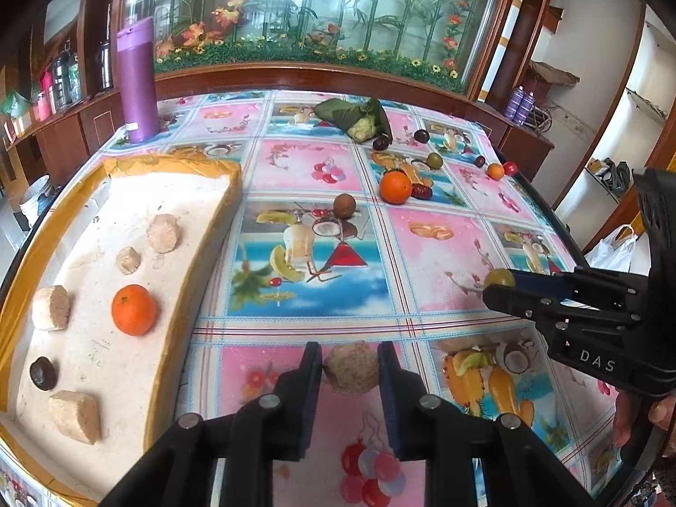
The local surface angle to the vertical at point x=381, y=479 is 90°.
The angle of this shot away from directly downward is 43°.
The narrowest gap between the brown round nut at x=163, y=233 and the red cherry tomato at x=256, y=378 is 12.3 cm.
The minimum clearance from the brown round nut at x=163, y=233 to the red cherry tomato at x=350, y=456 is 19.7 cm.
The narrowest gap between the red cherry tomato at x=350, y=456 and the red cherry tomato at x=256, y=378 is 6.4 cm.
